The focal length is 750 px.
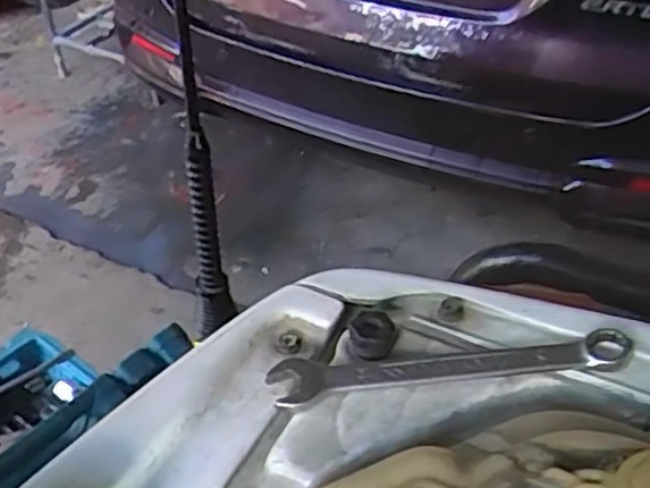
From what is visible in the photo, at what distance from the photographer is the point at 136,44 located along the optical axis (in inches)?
72.68

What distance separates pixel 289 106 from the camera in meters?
1.716

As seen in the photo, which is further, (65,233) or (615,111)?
(65,233)

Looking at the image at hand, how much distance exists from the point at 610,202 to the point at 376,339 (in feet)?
4.303

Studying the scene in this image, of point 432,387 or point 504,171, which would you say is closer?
point 432,387

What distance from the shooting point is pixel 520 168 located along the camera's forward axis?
1.564 meters

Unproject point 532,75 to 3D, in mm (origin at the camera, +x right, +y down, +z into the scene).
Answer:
(392, -318, 1434)

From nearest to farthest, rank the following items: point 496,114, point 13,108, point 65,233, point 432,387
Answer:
point 432,387 < point 496,114 < point 65,233 < point 13,108

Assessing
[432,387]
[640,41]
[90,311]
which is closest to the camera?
[432,387]

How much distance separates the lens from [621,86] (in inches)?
54.03

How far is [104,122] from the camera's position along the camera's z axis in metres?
2.531

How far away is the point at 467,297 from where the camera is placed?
0.420 metres

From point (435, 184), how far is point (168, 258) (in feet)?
2.883

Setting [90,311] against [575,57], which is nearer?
[575,57]

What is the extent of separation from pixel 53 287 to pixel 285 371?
176.8cm

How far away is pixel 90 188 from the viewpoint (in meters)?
2.285

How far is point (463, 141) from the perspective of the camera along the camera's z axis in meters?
1.562

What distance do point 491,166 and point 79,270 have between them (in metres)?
1.119

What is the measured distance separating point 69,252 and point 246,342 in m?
1.763

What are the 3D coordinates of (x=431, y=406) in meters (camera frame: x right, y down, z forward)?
(0.052, 0.079, 0.368)

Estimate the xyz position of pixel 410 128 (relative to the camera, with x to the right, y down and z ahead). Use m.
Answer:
(0.180, -0.244, 1.601)

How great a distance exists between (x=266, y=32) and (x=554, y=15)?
60.0cm

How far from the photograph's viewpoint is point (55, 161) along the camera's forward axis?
2.306 metres
